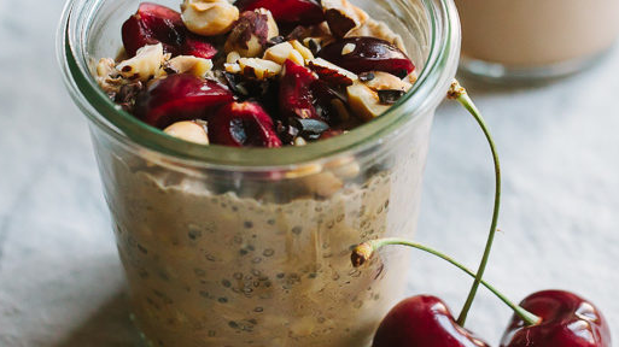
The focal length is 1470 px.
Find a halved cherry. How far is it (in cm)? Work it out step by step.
Pixel: (180, 100)
Opposite edges: (135, 109), (228, 90)
Apparent span = sqrt((228 - 135)^2 + (109 - 90)^2) = 95 px
Actual span: about 1.8 cm
Depth = focal length * actual span / apparent span = 1470 * 1.8 / 95 = 27.9 cm
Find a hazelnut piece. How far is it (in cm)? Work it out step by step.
Pixel: (255, 68)
Opposite edges: (225, 66), (280, 69)
Apparent span = sqrt((280 - 225)^2 + (69 - 66)^2) = 55 px
Actual span: about 1.1 cm
Depth = focal length * actual span / apparent span = 1470 * 1.1 / 55 = 29.4 cm
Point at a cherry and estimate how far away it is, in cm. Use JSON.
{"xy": [529, 343], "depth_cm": 30.2}
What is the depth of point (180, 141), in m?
0.267
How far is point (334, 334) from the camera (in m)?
0.306
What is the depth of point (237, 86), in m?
0.290
